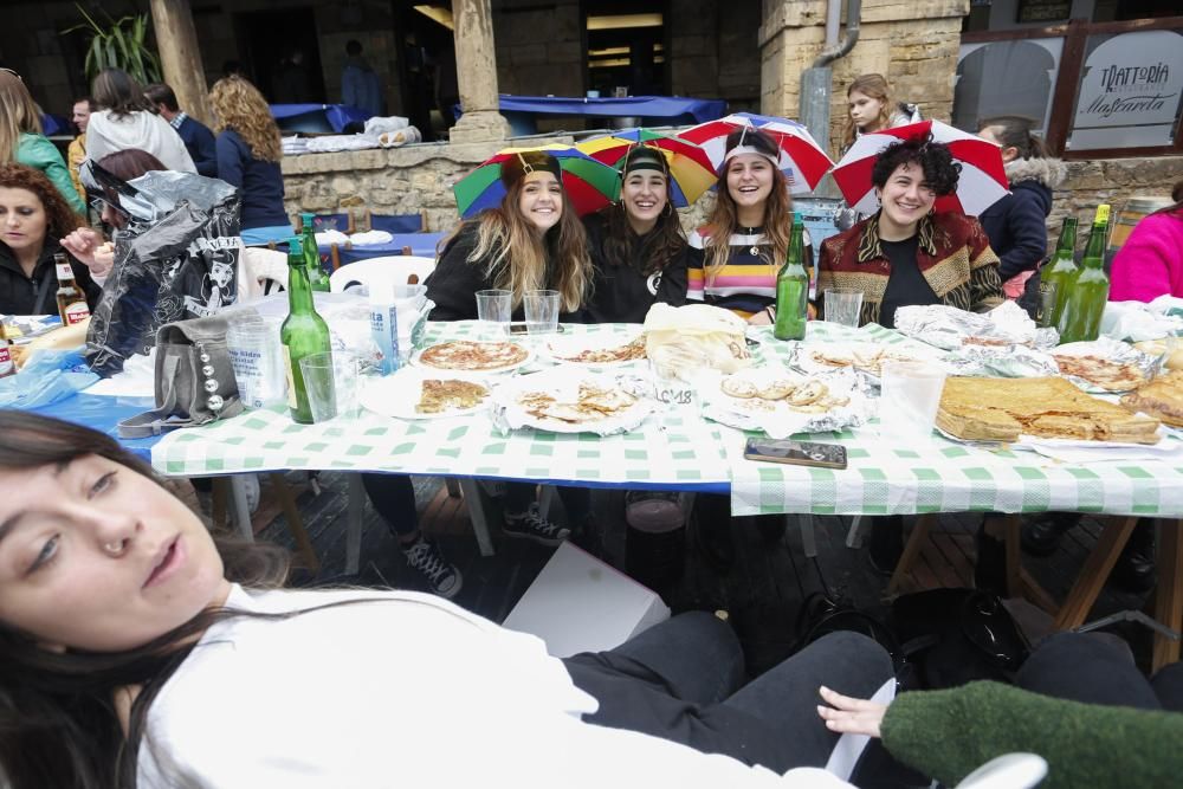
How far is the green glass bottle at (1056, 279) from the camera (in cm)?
217.2
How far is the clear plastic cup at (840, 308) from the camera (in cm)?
243.2
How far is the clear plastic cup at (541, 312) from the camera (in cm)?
232.8
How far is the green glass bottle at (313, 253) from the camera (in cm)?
233.0
